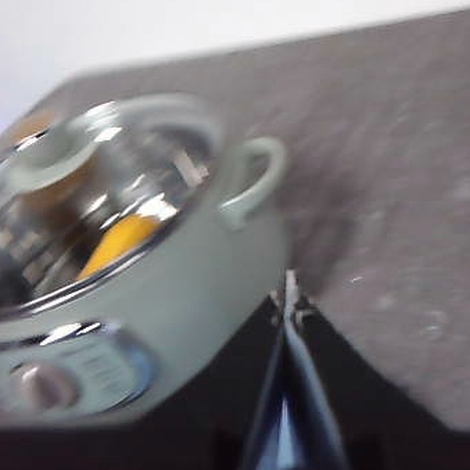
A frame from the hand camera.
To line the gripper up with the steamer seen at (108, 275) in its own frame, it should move 10.3 cm to the left and 10.6 cm down.
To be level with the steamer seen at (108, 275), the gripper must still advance 20.4 cm.
